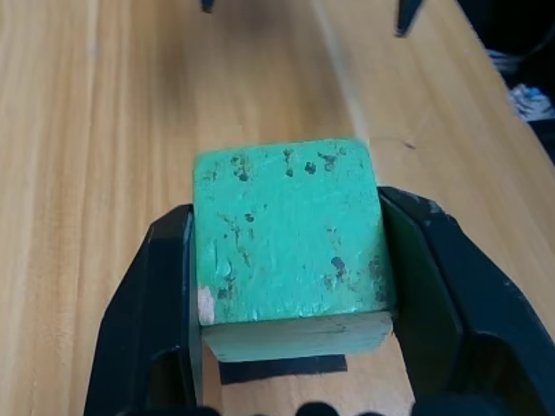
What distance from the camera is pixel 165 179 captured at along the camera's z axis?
0.26 m

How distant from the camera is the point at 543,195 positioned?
27.0 cm

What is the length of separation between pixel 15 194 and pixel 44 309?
6.6 cm

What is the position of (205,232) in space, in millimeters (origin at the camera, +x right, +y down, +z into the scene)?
(-16, 5, 117)

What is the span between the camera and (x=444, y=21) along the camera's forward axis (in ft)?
1.13

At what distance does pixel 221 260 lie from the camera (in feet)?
0.37

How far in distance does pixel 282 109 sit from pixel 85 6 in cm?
15.3

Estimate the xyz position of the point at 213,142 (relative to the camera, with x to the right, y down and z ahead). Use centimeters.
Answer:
(-3.3, -3.4, 27.7)

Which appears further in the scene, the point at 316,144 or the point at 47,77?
the point at 47,77

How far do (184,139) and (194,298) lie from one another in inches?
7.31

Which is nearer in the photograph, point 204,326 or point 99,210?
point 204,326

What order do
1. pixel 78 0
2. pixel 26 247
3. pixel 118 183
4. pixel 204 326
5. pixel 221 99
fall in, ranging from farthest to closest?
pixel 78 0, pixel 221 99, pixel 118 183, pixel 26 247, pixel 204 326

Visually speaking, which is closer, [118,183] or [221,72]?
[118,183]

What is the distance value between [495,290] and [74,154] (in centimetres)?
22.6

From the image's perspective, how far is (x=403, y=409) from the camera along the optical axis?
0.677 ft

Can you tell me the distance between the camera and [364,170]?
0.12 metres

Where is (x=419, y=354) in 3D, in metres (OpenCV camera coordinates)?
(0.026, 0.027, 0.103)

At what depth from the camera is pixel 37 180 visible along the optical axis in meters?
0.26

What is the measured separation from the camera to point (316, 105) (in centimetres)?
29.6

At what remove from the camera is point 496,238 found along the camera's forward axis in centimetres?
25.4

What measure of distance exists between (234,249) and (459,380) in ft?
0.16

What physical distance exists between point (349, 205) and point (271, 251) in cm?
2.0

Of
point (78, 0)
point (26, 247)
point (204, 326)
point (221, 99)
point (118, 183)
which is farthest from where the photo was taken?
point (78, 0)
